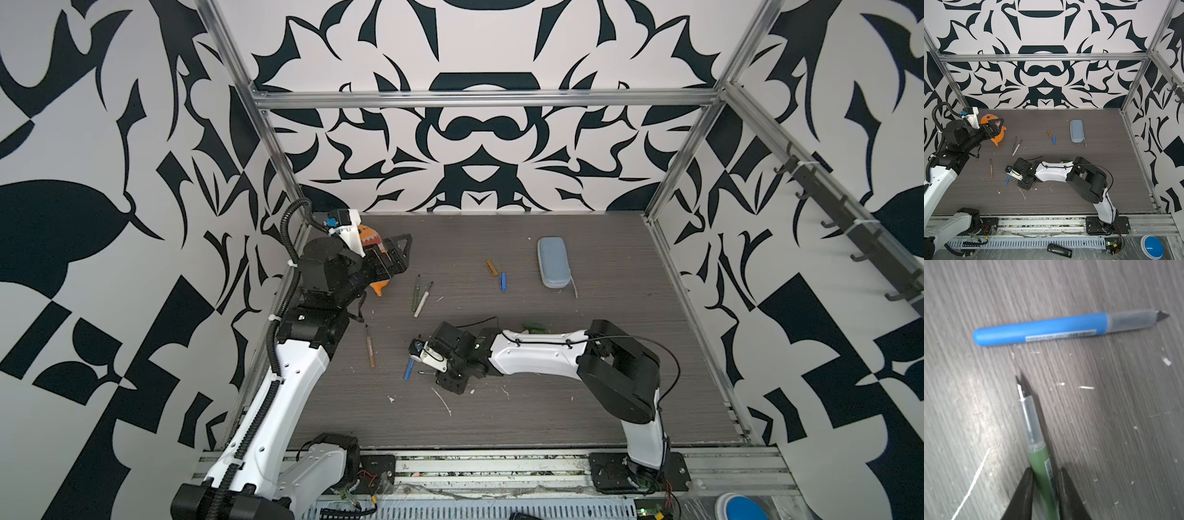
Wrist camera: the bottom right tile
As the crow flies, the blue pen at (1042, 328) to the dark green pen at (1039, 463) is eight centimetres.
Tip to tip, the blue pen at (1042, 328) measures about twelve centimetres.
